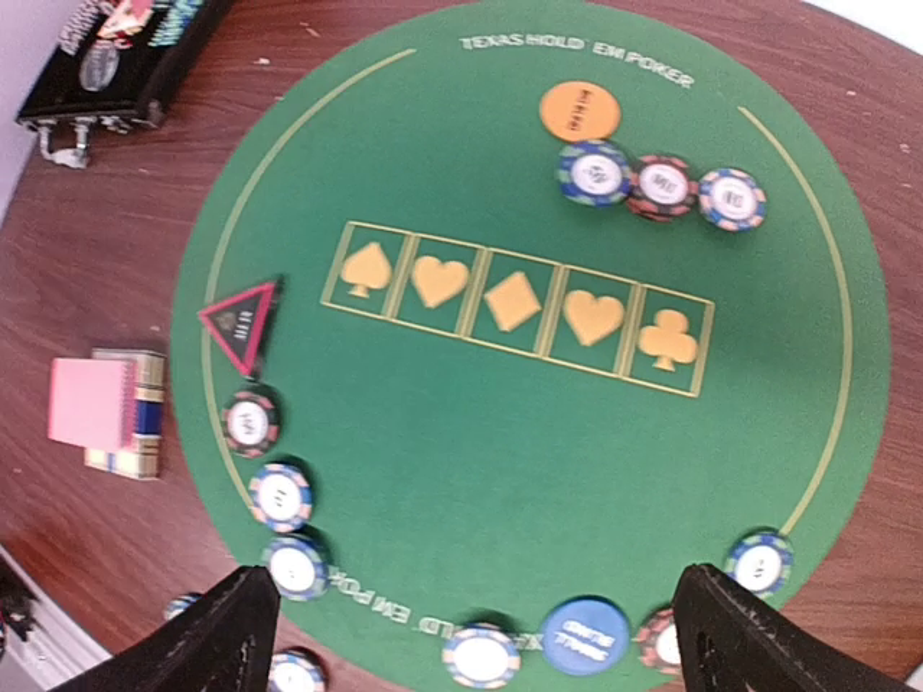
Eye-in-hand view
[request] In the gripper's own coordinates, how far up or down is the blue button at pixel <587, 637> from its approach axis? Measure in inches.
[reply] 6.1 inches down.
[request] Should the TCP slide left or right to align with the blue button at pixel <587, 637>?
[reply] Right.
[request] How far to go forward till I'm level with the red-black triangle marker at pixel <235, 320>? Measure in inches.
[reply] About 8.1 inches.
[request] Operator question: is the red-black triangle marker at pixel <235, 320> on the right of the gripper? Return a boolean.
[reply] False
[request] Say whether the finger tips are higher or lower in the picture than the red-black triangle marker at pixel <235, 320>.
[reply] Lower.
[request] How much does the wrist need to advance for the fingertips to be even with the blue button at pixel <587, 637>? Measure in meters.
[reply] About 0.084 meters.
